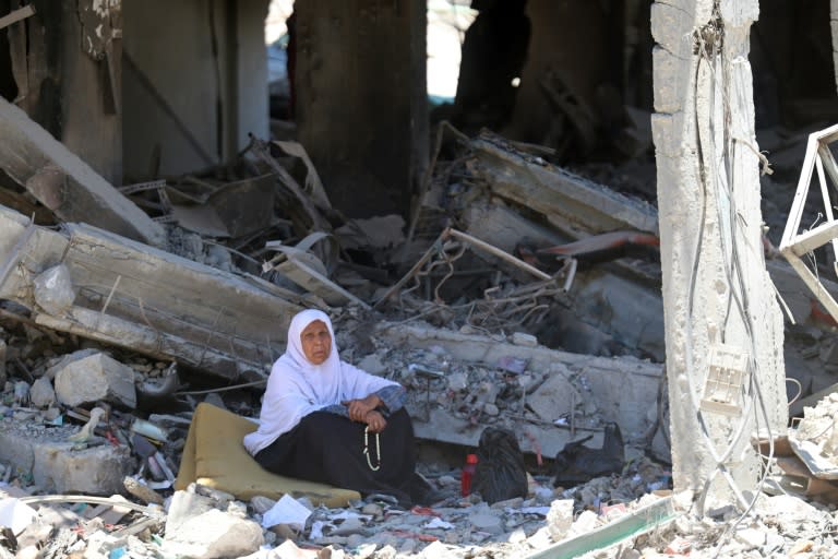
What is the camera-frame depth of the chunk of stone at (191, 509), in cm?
1258.6
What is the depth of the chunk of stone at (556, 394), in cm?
1580.5
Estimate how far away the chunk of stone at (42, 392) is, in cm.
1493.7
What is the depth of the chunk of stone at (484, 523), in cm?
1304.7
